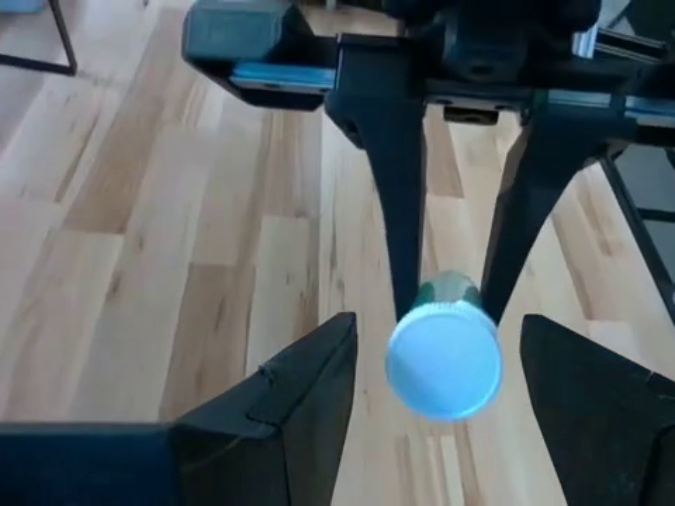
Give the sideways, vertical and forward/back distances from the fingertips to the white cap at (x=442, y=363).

0.1 inches to the left, 0.3 inches down, 0.0 inches back

